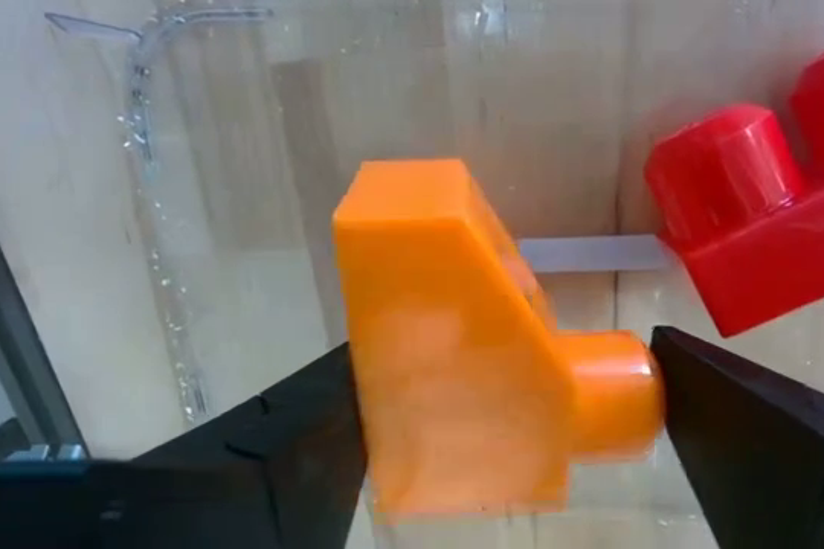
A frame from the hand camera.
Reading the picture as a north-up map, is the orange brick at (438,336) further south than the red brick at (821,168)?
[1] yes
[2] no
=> 1
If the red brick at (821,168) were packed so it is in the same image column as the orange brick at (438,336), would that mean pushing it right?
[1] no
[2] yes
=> 1
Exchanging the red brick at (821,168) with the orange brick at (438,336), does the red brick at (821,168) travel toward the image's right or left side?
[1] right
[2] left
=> 2
